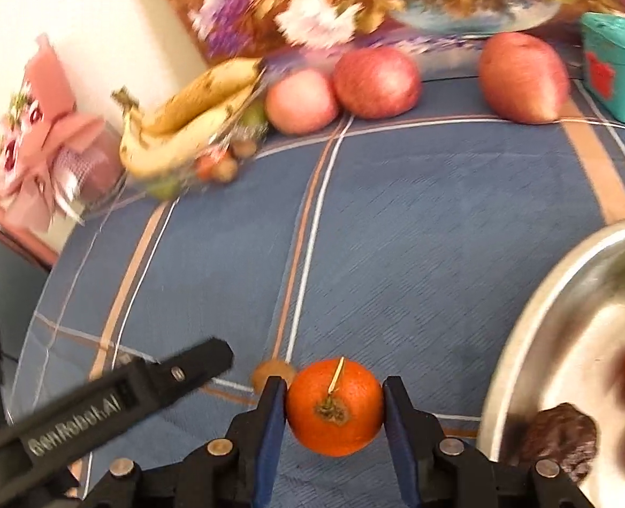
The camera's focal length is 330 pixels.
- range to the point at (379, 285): 186 millimetres
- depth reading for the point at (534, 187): 169 millimetres
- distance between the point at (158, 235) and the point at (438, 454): 351 millimetres
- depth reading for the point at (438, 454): 68 millimetres
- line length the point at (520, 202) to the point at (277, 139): 245 millimetres
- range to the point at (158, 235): 343 millimetres
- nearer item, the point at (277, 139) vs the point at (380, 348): the point at (380, 348)
